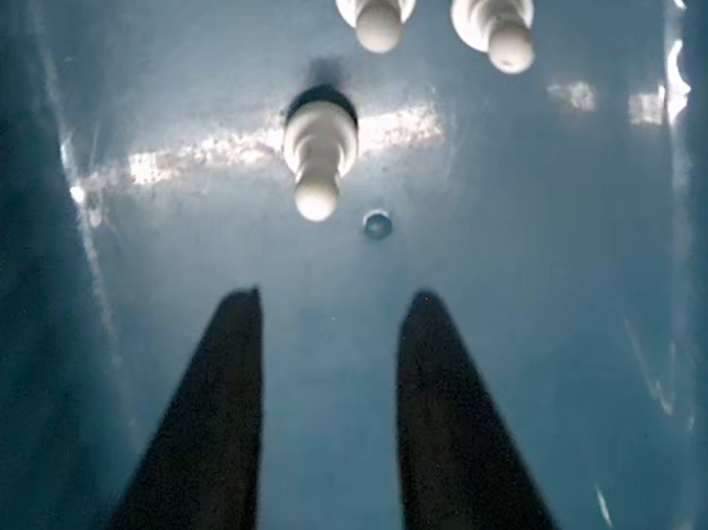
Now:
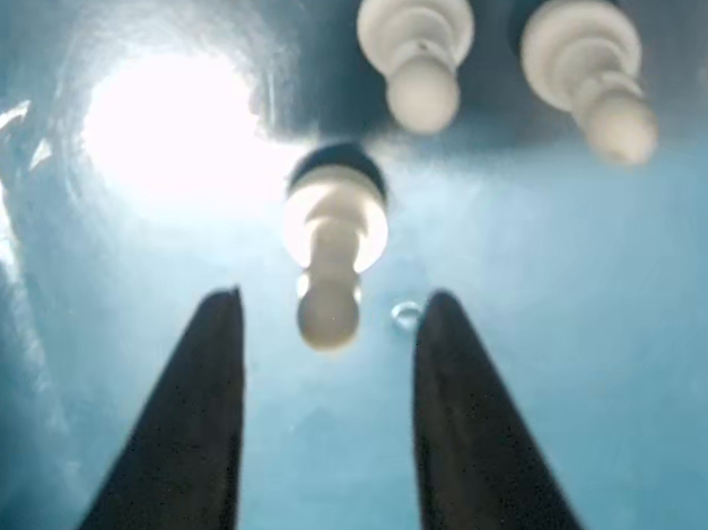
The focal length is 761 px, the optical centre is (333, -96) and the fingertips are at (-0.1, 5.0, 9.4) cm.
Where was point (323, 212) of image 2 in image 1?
[311, 131]
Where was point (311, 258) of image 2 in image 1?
[302, 165]
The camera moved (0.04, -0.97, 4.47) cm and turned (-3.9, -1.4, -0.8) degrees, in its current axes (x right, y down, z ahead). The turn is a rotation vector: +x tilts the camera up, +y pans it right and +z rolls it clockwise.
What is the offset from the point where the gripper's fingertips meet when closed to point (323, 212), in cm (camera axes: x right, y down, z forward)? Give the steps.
In image 1: (311, 131)
Lens distortion: small
With the camera's turn undone = (311, 131) rotated by (3.9, 1.4, 0.8) degrees = (327, 75)
Shift in y = 75 - 212 = -137 px
Pixels from centre = 75 - (-96) = 171 px
Depth = (focal length * move down - pixels from centre * move ahead) / shift = (761 * (-0.97) - 171 * 4.47) / (-137) = (-738.17 - 764.37) / (-137) = -1502.54 / (-137) = 11.0 cm
Right of the camera ≈ -0.1 cm
Down from the camera ≈ 4.1 cm
Offset = (right, down, depth) - fingertips = (-0.1, 4.1, 11.0) - (-0.1, 5.0, 9.4) = (0.0, -0.9, 1.6) cm
Would closing now pinch that exact spot? no
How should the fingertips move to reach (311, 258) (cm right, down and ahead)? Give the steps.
In image 1: (302, 165)
Lens distortion: small
With the camera's turn undone = (302, 165) rotated by (3.9, 1.4, 0.8) degrees = (318, 108)
Shift in y = 108 - 258 = -150 px
Pixels from centre = 108 - (-96) = 204 px
Depth = (focal length * move down - pixels from centre * move ahead) / shift = (761 * (-0.97) - 204 * 4.47) / (-150) = (-738.17 - 911.88) / (-150) = -1650.05 / (-150) = 11.0 cm
Right of the camera ≈ -0.3 cm
Down from the camera ≈ 4.8 cm
Offset = (right, down, depth) - fingertips = (-0.3, 4.8, 11.0) - (-0.1, 5.0, 9.4) = (-0.2, -0.2, 1.6) cm
Would closing now pinch that exact spot? no
